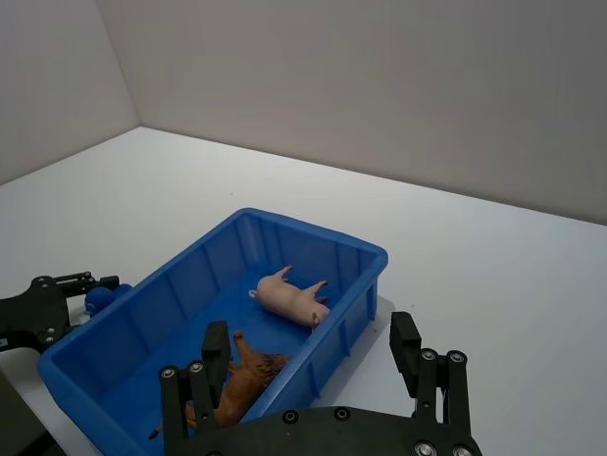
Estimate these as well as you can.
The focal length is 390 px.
Question: Find the depth of pixel <315, 244>. Round it.
Answer: 38 cm

Question: How far off is the pig seen at <289, 298> from whoever took this picture? Round it.
Answer: 36 cm

Question: In this picture, how far from the camera is the box seen at <355, 258>? Round it.
Answer: 36 cm

